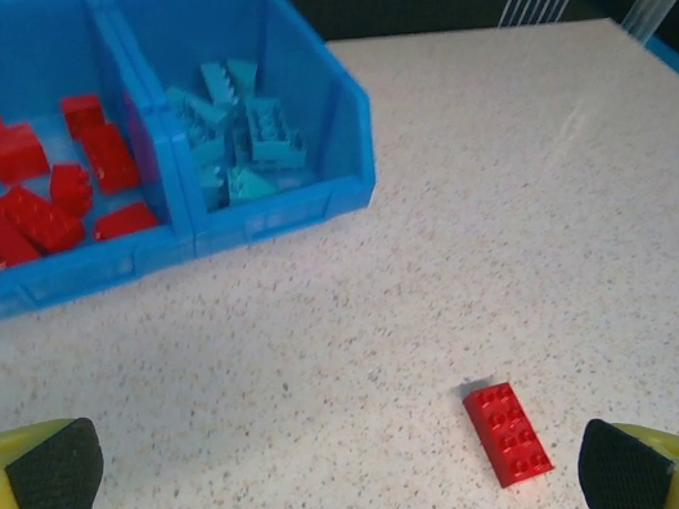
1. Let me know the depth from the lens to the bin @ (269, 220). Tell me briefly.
Around 0.380 m.
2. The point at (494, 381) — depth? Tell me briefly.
Roughly 0.379 m from the viewpoint.
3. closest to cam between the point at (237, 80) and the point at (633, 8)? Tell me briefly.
The point at (237, 80) is closest.
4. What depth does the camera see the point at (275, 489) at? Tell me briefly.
It's about 0.307 m away.
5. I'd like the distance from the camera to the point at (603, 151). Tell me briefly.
About 0.587 m.
